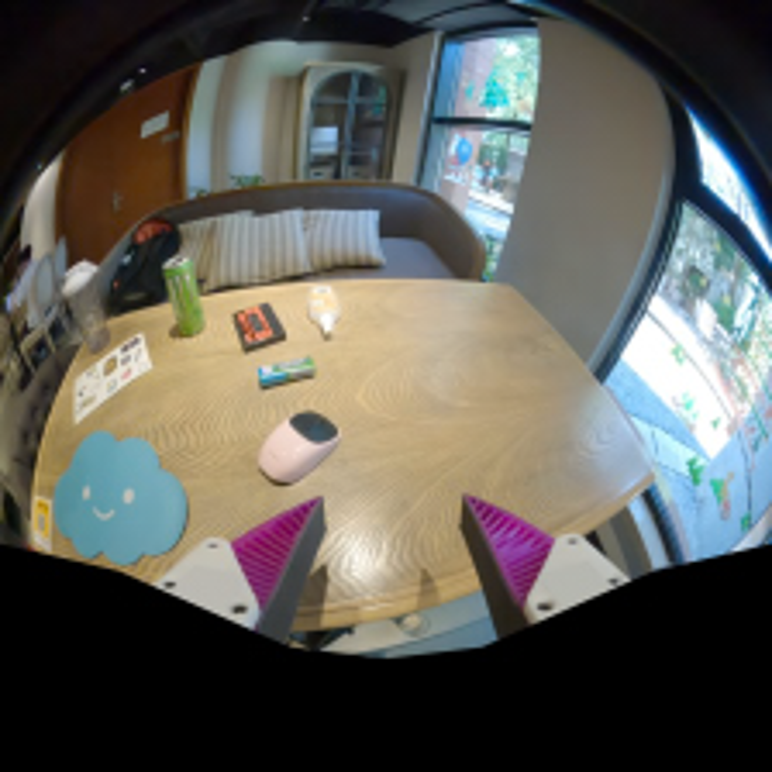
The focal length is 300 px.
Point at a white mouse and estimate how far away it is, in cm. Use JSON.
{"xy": [301, 442], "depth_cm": 32.1}
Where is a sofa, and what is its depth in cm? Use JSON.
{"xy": [411, 256], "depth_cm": 126.5}
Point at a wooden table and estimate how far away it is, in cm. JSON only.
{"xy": [449, 398], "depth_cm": 43.9}
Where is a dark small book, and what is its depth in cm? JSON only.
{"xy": [260, 329], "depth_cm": 48.7}
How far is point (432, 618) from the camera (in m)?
0.709
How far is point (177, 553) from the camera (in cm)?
23.1
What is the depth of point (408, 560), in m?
0.273
